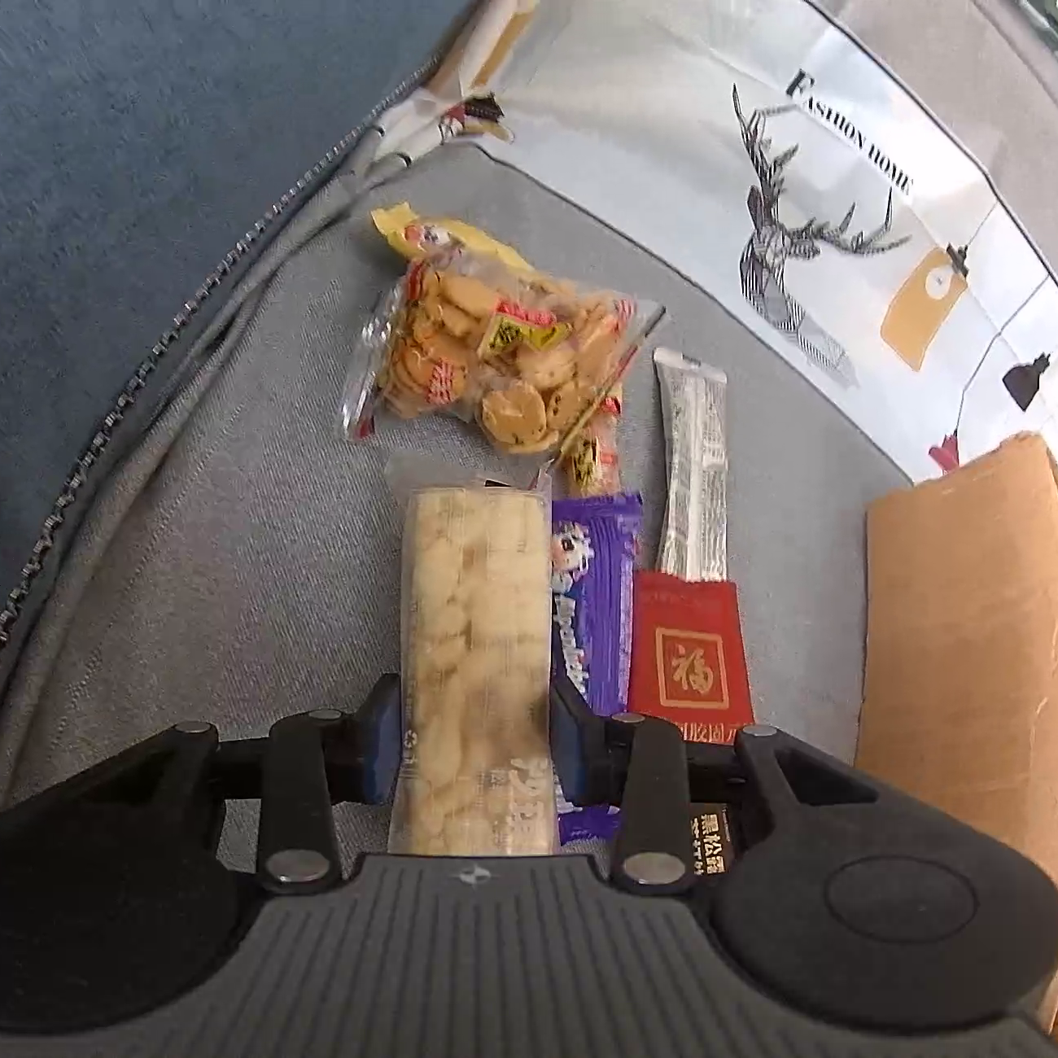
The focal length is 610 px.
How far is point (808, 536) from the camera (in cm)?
28.9
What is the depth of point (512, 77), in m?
0.322
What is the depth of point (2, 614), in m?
0.103
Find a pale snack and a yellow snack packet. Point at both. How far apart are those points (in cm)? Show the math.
Pale snack: pixel (475, 791), depth ~ 13.4 cm
Yellow snack packet: pixel (412, 233), depth ~ 20.8 cm
Offset across the image ~ 17.7 cm
Depth offset = 20.8 - 13.4 = 7.4 cm
Total distance = sqrt(offset across the image**2 + depth offset**2) = sqrt(17.7**2 + 7.4**2) = 19.2 cm
